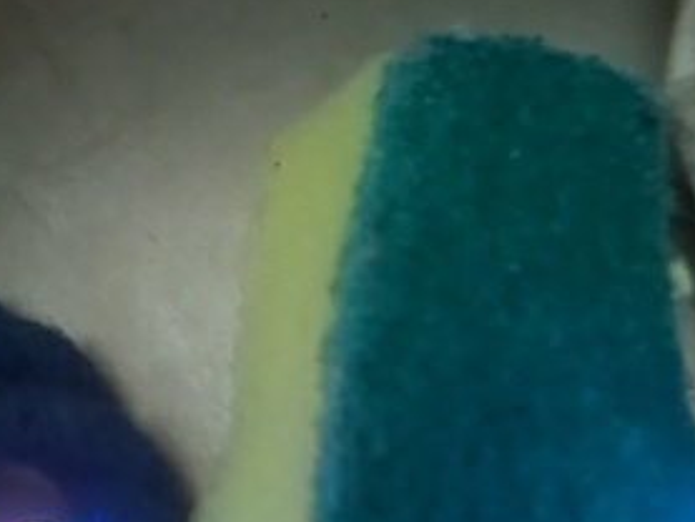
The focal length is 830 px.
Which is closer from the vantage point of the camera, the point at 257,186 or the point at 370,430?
the point at 370,430

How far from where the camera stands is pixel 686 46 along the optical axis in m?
0.068

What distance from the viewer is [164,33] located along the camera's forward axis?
93mm

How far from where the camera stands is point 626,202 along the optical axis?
61 millimetres

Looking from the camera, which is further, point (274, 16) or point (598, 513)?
point (274, 16)

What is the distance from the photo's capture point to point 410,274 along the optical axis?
54 millimetres

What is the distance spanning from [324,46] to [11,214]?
39mm

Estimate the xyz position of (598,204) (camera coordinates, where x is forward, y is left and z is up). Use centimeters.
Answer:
(6.0, -1.8, 0.4)

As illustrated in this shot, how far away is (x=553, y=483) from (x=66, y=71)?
69mm

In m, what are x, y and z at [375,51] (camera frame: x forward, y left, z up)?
(0.093, -0.003, 0.024)

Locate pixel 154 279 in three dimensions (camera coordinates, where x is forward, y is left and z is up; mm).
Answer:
(88, 21, -2)

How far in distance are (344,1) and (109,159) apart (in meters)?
0.032

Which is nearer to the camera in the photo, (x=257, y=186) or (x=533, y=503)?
(x=533, y=503)

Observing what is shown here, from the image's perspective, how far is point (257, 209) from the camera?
90 millimetres

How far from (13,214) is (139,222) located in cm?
1.4

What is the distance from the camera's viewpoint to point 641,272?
0.194 feet

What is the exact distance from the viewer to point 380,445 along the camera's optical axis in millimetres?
50

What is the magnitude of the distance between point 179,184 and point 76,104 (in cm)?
1.5

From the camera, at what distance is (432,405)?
5.2cm

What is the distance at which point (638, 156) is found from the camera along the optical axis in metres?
0.063
